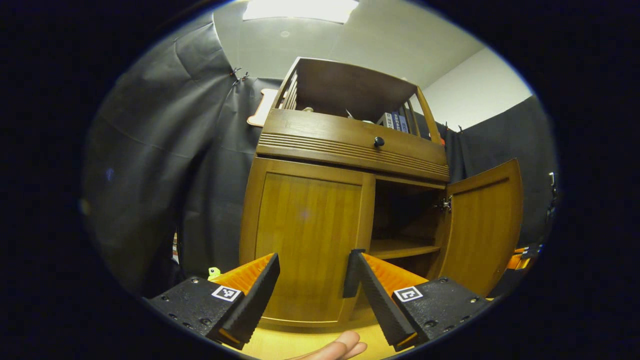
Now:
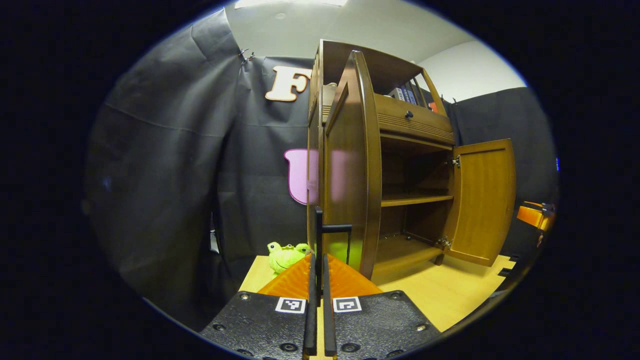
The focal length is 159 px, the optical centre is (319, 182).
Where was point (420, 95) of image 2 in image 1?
[413, 121]
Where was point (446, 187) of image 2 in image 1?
[433, 236]
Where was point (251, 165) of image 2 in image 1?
[221, 190]
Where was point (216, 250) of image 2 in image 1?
[176, 260]
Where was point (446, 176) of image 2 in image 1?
[435, 222]
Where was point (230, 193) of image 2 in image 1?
[196, 213]
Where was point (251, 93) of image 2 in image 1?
[236, 116]
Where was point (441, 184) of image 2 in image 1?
[428, 232]
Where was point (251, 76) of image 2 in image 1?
[239, 98]
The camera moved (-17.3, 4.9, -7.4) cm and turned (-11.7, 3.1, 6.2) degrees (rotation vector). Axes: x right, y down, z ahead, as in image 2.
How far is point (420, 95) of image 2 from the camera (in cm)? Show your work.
Same point in image 1: (413, 121)
Lens distortion: too large to triangulate
Estimated depth ~ 58.9 cm
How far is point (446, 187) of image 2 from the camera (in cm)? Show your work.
Same point in image 1: (433, 236)
Lens distortion: too large to triangulate
Estimated depth ~ 50.0 cm
